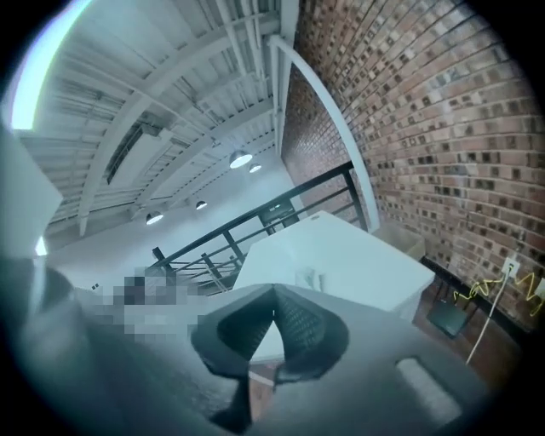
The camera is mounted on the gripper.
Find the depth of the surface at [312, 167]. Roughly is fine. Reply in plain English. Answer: Estimated at 9 ft.
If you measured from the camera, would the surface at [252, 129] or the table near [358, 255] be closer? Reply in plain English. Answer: The table near [358, 255] is nearer.
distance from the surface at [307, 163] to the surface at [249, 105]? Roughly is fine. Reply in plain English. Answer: Estimated: 6 ft.
